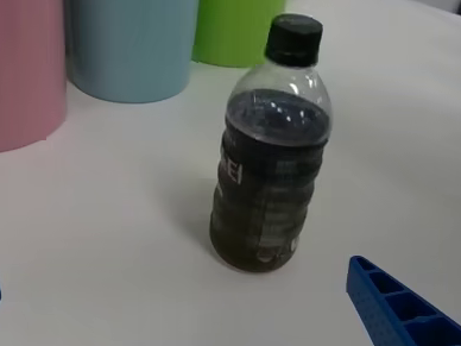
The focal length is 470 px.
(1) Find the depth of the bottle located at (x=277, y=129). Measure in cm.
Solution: About 27.9 cm
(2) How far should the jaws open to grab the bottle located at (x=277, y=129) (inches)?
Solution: About 2.5 in
